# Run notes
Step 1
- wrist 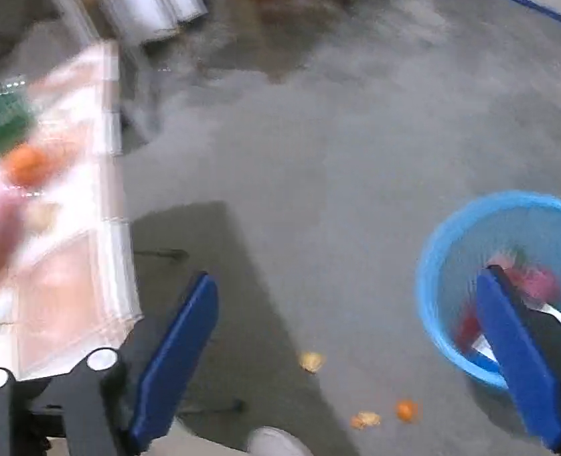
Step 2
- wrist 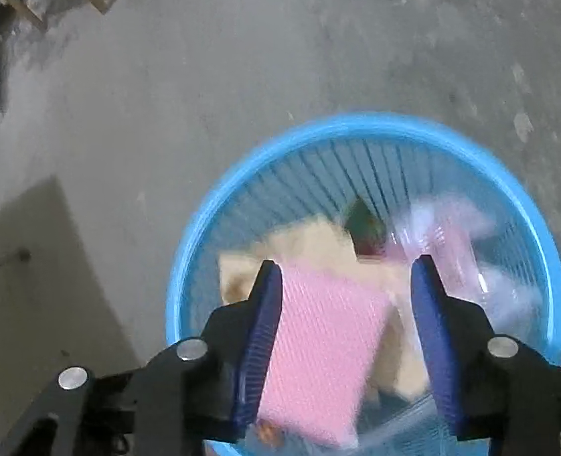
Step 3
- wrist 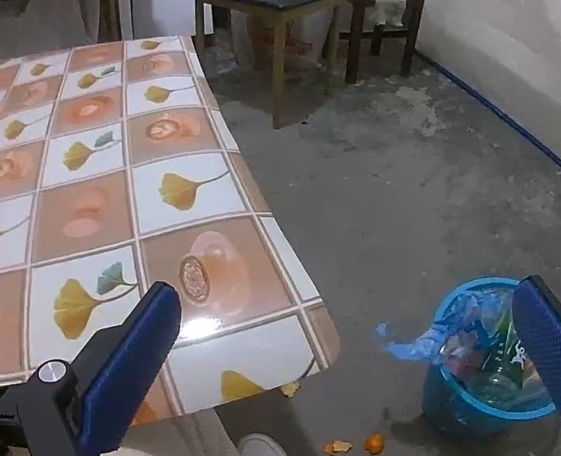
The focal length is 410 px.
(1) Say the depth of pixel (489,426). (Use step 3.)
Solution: 49.4 centimetres.
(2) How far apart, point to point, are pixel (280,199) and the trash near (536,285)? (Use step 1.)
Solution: 57.1 centimetres.
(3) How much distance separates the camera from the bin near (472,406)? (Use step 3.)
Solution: 45.5 centimetres.
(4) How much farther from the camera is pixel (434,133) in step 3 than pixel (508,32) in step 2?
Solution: 84.2 centimetres.
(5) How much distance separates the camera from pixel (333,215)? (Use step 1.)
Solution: 83.1 centimetres.
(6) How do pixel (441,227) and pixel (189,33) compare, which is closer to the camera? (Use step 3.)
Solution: Pixel (441,227).
